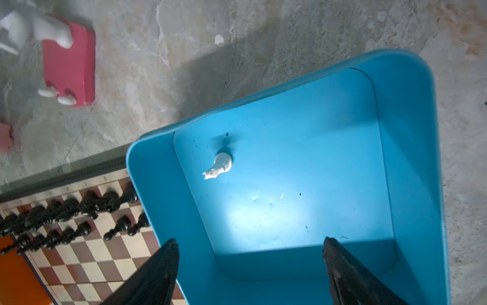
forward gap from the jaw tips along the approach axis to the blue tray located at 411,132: 3.1 centimeters
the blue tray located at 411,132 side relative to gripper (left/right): right
